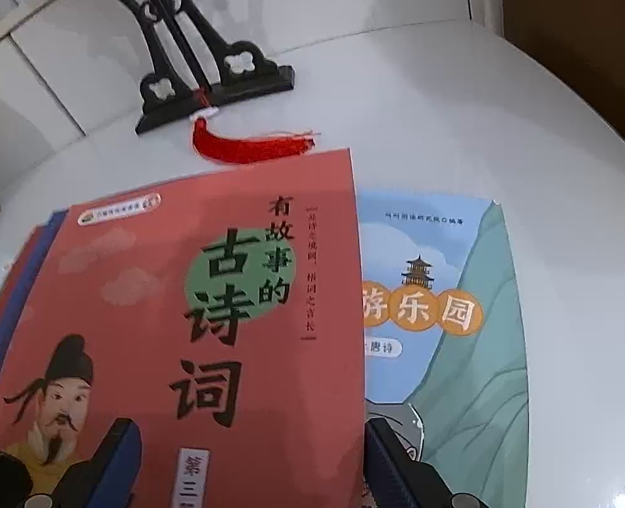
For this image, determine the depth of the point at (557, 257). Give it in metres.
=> 0.166 metres.
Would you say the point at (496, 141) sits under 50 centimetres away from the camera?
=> Yes.
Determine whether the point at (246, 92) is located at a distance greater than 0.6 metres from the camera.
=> No.
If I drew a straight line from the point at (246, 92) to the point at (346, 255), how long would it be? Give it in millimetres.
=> 231 millimetres.
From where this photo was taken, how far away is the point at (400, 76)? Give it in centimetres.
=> 30.0 centimetres.
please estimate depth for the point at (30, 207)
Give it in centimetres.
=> 33.7 centimetres.
